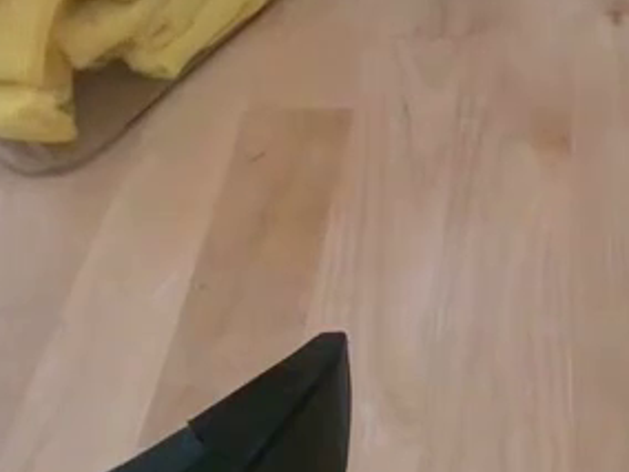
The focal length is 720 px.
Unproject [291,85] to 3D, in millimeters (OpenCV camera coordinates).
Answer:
(-9, -68, 333)

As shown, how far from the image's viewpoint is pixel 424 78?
1.037 feet

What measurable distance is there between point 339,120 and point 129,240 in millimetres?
99

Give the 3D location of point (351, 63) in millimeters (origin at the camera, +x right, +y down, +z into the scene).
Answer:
(18, -79, 333)

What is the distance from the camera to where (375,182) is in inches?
11.30

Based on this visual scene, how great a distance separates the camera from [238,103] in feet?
1.09

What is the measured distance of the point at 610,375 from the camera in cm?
21.6

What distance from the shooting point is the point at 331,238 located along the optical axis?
0.28m

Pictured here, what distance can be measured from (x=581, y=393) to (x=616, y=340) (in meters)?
0.02

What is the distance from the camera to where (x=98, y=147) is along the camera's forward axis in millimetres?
335

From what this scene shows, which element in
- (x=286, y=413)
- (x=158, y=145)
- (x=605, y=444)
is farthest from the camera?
(x=158, y=145)

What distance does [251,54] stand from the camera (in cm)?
35.2

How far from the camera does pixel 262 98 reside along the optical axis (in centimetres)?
33.2

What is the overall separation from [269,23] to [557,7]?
0.14 m

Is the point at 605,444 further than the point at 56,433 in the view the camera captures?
No

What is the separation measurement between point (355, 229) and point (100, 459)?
0.12 metres

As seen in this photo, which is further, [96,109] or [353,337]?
[96,109]

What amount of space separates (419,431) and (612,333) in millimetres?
71

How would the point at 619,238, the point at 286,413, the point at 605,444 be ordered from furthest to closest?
the point at 619,238
the point at 605,444
the point at 286,413

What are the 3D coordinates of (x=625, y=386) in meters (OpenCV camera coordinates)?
(0.098, 0.048, 0.213)

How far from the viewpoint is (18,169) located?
0.34 m

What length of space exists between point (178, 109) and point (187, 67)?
0.080 ft

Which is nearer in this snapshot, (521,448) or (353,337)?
(521,448)
